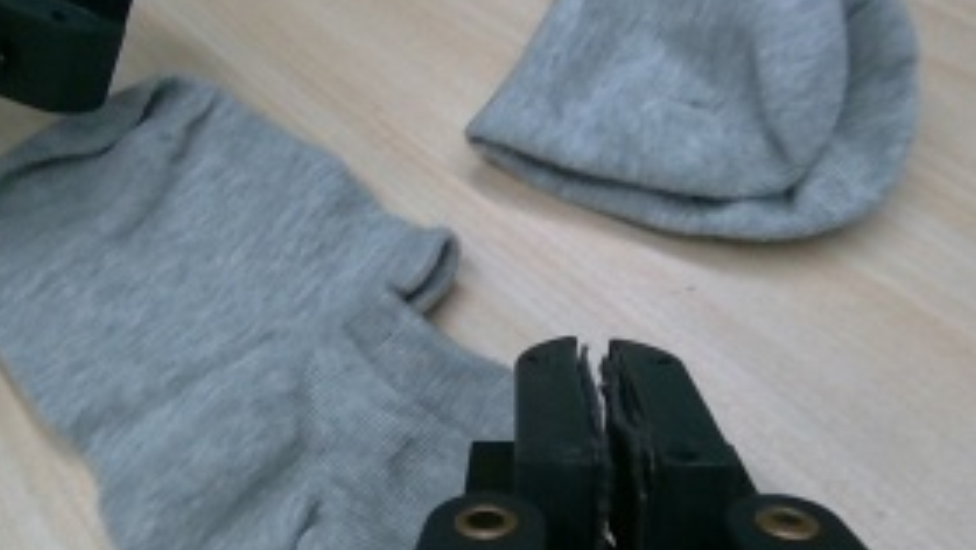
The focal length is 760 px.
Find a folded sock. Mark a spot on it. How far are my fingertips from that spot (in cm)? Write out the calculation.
Where the fingertips would meet: pixel (587, 397), depth ≈ 11.2 cm
Folded sock: pixel (715, 82), depth ≈ 16.4 cm
Forward = object depth - fingertip depth = 16.4 - 11.2 = 5.2 cm
Right of the fingertips ≈ 3.2 cm
Down from the fingertips ≈ -6.5 cm
Straight-line distance = √(forward² + right² + down²) = √(5.2² + 3.2² + (-6.5)²) = 8.9 cm
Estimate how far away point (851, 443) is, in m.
0.14
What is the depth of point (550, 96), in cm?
16.4
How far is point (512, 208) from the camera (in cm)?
16.9
